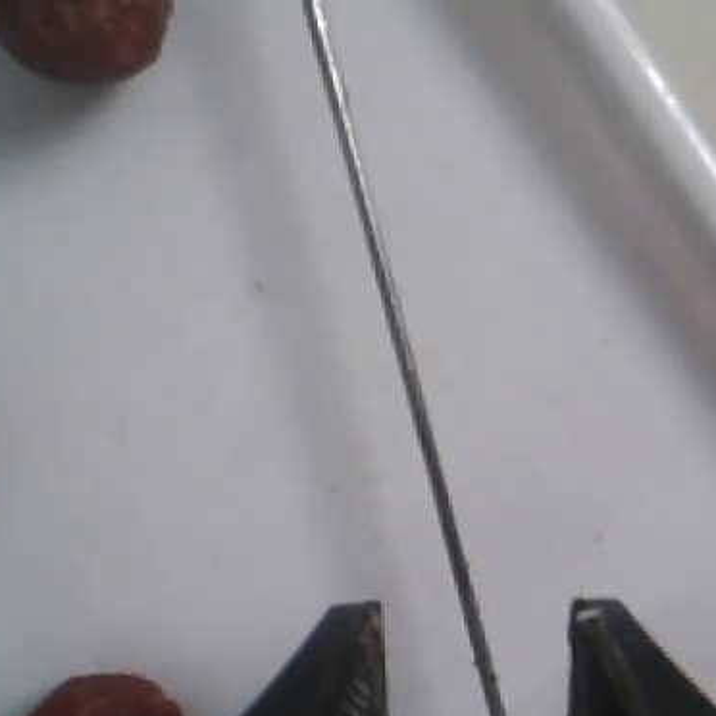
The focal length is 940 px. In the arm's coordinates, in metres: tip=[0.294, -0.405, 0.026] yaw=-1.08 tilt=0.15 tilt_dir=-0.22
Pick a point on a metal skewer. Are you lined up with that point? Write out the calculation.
Metal skewer: pixel (351, 139)
Where the gripper would land: (455, 565)
Gap right in the picture ~ -0.016 m
Gap up in the picture ~ 0.066 m
Picture right, in the arm's axes = (cos(yaw), sin(yaw)) = (cos(-1.08), sin(-1.08)) = (0.471, -0.882)
Picture up, in the arm's axes = (-sin(yaw), cos(yaw)) = (0.882, 0.471)
Move = gap right * picture right + gap up * picture up = -0.016 * (0.471, -0.882) + 0.066 * (0.882, 0.471) = (0.051, 0.045) m
New position = tip + move = (0.294, -0.405) + (0.051, 0.045) = (0.345, -0.360) m
Distance to move = sqrt(0.051**2 + 0.045**2) = 0.068 m
Lined up (within 0.02 m)? 0.068 >= 0.02, so no
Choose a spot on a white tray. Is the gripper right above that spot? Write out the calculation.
White tray: pixel (120, 280)
Where the gripper would land: (455, 565)
Gap right in the picture ~ -0.049 m
Gap up in the picture ~ 0.046 m
Picture right, in the arm's axes = (cos(yaw), sin(yaw)) = (cos(-1.08), sin(-1.08)) = (0.471, -0.882)
Picture up, in the arm's axes = (-sin(yaw), cos(yaw)) = (0.882, 0.471)
Move = gap right * picture right + gap up * picture up = -0.049 * (0.471, -0.882) + 0.046 * (0.882, 0.471) = (0.017, 0.065) m
New position = tip + move = (0.294, -0.405) + (0.017, 0.065) = (0.311, -0.340) m
Distance to move = sqrt(0.017**2 + 0.065**2) = 0.067 m
Lined up (within 0.02 m)? 0.067 >= 0.02, so no
